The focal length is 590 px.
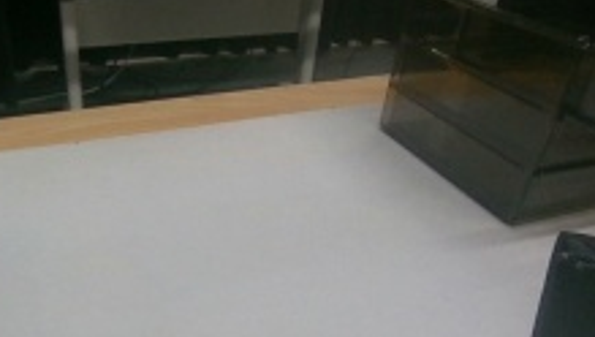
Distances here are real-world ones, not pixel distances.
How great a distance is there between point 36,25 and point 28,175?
162.3 centimetres

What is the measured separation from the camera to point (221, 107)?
1.615 feet

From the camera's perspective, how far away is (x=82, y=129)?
43.5 cm

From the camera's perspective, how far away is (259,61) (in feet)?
7.62

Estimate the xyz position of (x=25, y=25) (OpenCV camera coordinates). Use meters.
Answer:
(-0.835, -0.444, 1.748)

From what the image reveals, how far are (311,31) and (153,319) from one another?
1750mm

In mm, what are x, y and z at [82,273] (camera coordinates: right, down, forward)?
(-104, 51, 272)

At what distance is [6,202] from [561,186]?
313mm

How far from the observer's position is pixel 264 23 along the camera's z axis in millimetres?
1956

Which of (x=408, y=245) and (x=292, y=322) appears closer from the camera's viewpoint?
(x=292, y=322)

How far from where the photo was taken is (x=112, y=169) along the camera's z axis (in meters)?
0.36

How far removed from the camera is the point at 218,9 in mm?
1867

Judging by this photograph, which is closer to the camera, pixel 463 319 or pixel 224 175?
pixel 463 319

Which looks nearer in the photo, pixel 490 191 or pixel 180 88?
pixel 490 191

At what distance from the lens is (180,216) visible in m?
0.33

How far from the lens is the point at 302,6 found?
1.93m

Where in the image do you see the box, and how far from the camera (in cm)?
(566, 107), 32.7 cm

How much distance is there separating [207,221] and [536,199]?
0.18 m
